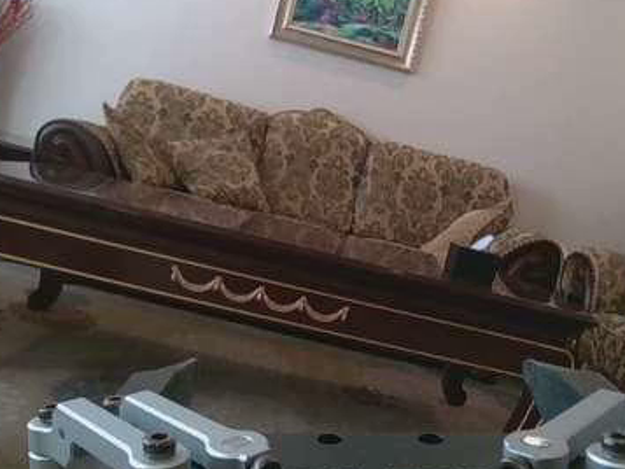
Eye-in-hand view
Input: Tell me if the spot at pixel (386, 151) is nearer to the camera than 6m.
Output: Yes
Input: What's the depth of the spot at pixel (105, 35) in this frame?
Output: 3.76m
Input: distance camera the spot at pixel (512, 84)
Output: 3.83m
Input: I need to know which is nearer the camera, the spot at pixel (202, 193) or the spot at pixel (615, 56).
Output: The spot at pixel (202, 193)
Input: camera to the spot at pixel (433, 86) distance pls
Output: 3.83m
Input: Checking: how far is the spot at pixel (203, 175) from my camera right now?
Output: 3.23m
